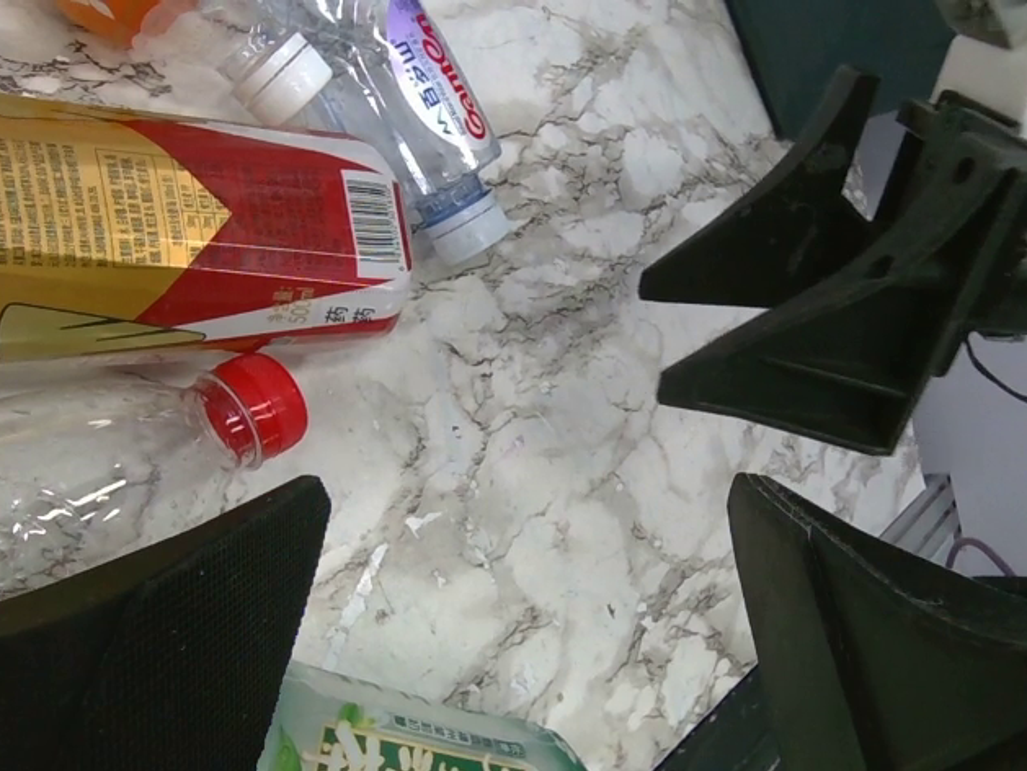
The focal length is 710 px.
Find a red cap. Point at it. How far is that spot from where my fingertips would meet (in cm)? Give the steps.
Where the fingertips would meet: at (525, 489), depth ≈ 14.9 cm
Red cap: at (257, 379), depth ≈ 20.6 cm
Forward = object depth − fingertip depth = 20.6 − 14.9 = 5.7 cm
Right of the fingertips ≈ -8.1 cm
Down from the fingertips ≈ -2.5 cm
Straight-line distance = √(forward² + right² + down²) = √(5.7² + (-8.1)² + (-2.5)²) = 10.2 cm
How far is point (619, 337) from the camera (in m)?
0.405
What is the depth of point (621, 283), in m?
0.412
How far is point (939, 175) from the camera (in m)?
0.200
